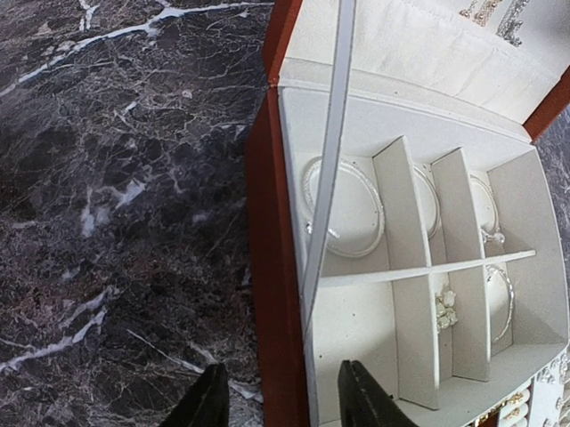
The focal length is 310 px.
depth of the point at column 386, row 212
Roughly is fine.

Roughly 18 centimeters.

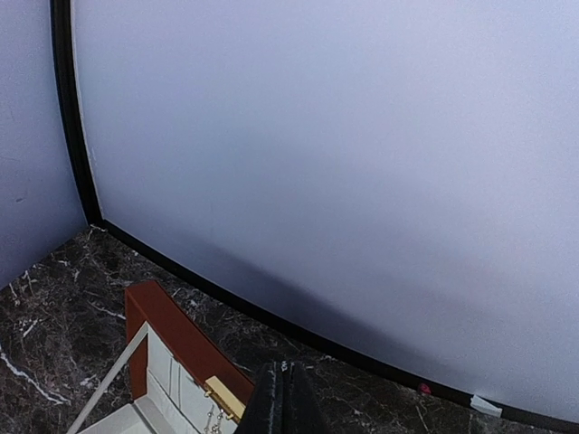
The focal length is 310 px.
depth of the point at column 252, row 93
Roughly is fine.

Roughly 32 centimeters.

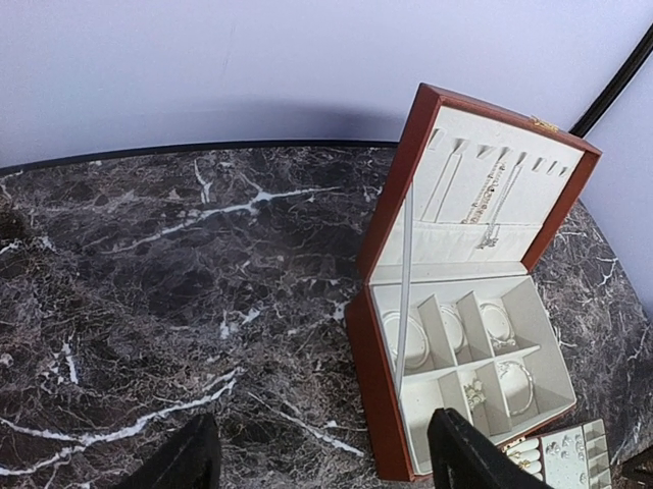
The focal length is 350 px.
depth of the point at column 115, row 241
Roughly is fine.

Roughly 32 centimeters.

